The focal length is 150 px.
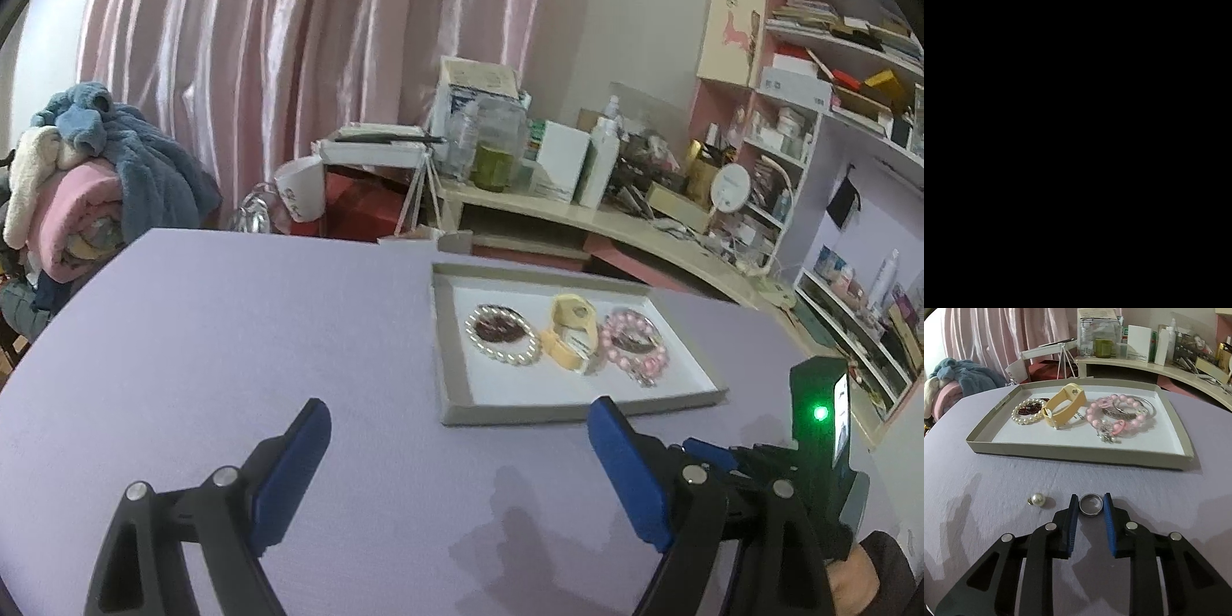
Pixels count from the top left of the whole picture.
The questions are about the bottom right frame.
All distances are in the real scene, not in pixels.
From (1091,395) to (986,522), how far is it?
0.26m

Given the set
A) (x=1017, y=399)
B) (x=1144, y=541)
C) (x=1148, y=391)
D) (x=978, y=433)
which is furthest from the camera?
(x=1017, y=399)

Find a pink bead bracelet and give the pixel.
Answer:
[1115, 412]

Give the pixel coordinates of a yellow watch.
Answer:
(1065,405)

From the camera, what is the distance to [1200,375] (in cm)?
44.5

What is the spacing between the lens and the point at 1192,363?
46.9 cm

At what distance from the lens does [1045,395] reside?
280 millimetres

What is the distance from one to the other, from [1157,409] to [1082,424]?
13.5 centimetres

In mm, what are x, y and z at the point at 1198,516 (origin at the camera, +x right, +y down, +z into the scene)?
(119, 55, 101)

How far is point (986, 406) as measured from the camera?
31.0cm

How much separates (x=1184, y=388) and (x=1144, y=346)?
26.4 centimetres

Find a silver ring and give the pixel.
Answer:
[1091,505]

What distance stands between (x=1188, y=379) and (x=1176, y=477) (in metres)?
0.56

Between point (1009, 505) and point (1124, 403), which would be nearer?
point (1009, 505)

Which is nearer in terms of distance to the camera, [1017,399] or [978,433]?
[978,433]

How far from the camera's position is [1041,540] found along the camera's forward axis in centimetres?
6.8

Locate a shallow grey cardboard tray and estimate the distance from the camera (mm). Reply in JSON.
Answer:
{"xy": [1067, 449], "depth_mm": 144}

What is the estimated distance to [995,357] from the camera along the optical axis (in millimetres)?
807

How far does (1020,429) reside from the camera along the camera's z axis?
212 millimetres

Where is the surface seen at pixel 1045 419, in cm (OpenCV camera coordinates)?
(-4.8, -6.1, 20.1)

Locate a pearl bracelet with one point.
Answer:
(1027,412)

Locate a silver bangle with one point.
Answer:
(1152,409)

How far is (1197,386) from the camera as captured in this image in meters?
0.38
